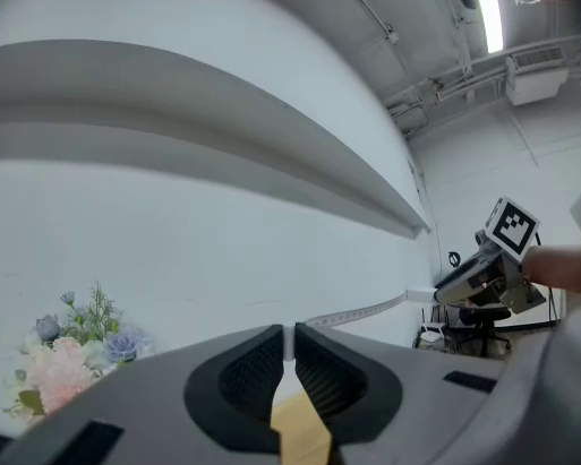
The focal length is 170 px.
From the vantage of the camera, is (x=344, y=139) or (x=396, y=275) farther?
(x=396, y=275)

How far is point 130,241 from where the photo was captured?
0.236 m

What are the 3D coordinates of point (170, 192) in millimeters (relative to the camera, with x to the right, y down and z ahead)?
(-244, -84, 302)

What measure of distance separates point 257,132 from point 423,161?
10.271 ft

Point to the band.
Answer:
[355,312]

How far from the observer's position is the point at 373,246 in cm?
89.2

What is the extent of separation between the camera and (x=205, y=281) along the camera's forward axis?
314 mm

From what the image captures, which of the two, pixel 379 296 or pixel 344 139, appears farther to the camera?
pixel 379 296

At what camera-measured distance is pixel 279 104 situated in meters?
0.346

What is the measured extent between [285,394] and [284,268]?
0.361 meters

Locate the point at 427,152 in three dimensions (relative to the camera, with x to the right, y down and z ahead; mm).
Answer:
(2278, -1364, 2298)

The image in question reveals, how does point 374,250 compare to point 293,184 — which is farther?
point 374,250

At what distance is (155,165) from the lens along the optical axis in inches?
11.32

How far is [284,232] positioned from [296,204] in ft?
0.370

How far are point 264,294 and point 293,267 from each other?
0.122 meters

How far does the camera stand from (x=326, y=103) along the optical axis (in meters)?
0.507

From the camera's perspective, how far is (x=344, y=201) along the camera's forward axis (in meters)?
0.769

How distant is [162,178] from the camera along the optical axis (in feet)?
0.966
